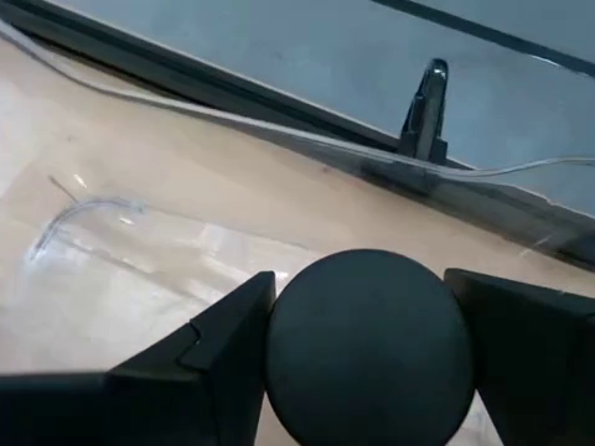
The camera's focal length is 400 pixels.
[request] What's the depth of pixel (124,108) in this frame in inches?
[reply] 9.7
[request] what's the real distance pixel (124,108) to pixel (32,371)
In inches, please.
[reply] 5.8
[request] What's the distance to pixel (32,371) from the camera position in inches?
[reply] 7.4
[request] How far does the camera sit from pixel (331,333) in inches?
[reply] 3.4
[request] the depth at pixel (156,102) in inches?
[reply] 9.8
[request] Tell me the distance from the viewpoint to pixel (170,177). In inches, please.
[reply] 9.0
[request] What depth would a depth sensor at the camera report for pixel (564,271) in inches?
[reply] 8.2
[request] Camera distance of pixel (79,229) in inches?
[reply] 8.5
